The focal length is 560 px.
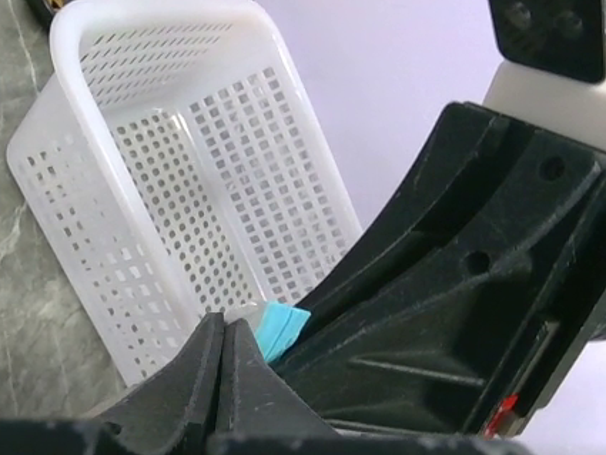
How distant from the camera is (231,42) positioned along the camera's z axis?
1.389 feet

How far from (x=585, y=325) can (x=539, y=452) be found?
75.0cm

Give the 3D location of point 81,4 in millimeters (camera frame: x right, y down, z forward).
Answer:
(-102, -102, 253)

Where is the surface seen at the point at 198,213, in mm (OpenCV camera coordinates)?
(-87, -12, 461)

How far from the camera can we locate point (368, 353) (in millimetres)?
168

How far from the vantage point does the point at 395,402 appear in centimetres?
18.6

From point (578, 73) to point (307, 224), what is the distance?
0.310 metres

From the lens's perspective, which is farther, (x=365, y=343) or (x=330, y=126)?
(x=330, y=126)

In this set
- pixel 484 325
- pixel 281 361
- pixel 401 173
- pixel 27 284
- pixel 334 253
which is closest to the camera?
pixel 281 361

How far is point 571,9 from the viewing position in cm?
17.1

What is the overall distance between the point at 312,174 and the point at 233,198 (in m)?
0.073

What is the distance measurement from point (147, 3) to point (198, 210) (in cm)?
19.3

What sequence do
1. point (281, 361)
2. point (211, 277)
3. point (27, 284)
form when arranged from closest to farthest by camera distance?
point (281, 361), point (27, 284), point (211, 277)

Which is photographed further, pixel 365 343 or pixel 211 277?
pixel 211 277

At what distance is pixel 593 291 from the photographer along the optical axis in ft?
0.583

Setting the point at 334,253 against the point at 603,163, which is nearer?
the point at 603,163

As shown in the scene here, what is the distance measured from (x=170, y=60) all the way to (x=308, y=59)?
14.99 inches

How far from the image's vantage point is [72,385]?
12.18 inches

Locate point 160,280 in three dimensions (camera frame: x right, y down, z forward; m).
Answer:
(-0.067, 0.025, 0.255)

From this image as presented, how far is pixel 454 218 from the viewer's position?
0.184m

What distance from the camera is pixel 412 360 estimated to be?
17.7 centimetres

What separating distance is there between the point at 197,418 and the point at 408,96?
0.684 metres

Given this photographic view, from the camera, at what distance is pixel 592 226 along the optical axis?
17.0 cm
